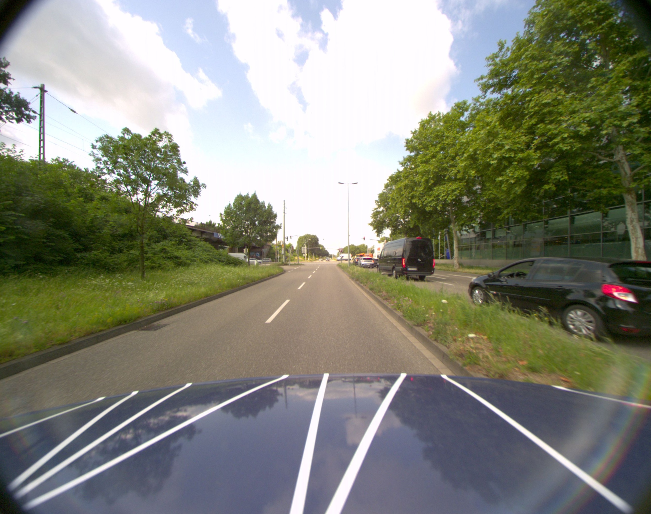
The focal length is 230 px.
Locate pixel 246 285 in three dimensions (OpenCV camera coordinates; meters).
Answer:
(-4.58, 1.49, 12.98)

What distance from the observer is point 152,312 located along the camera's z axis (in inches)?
245

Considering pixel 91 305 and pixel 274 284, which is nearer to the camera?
pixel 91 305

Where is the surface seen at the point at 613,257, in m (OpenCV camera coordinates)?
(38.16, -0.27, 30.37)

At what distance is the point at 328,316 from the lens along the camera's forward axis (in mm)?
6807

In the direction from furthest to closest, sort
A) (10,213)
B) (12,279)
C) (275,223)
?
(275,223) → (10,213) → (12,279)

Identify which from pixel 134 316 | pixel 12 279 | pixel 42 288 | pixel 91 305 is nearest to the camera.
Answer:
pixel 134 316

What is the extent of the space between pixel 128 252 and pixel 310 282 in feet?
38.1

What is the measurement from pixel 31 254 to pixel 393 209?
37139mm

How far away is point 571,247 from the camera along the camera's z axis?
7104 cm

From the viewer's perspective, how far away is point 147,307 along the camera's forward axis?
643 cm

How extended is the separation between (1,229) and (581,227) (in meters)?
48.7

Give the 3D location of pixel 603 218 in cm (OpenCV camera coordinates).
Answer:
(3010, -449, 2484)

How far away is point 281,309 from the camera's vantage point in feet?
24.5

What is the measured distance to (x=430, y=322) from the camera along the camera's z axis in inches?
188

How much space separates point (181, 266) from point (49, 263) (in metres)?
7.73

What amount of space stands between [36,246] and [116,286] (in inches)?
144

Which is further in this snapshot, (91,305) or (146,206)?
(146,206)

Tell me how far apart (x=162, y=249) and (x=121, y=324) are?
13.7 meters

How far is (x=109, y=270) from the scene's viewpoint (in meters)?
11.8

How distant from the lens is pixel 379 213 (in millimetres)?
39161

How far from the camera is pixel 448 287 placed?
12.6 metres

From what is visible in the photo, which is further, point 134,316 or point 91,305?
point 91,305
